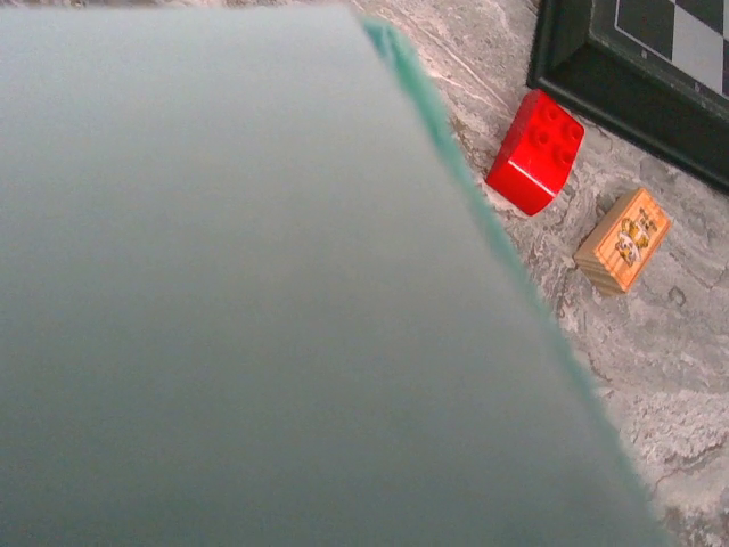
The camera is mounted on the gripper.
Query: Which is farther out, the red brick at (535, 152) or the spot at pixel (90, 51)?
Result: the red brick at (535, 152)
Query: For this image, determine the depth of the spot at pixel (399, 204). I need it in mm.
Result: 205 mm
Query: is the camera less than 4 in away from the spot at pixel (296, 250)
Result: no
